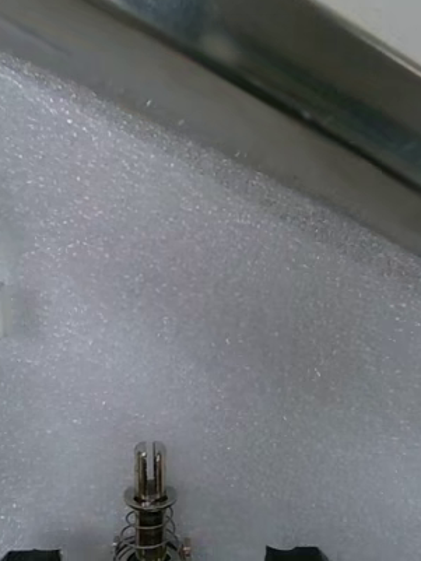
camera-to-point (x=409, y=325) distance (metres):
0.10
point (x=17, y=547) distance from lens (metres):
0.10
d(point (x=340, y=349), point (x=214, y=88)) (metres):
0.06
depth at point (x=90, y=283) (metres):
0.09
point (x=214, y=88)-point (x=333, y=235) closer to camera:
point (x=214, y=88)
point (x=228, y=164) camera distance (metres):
0.09
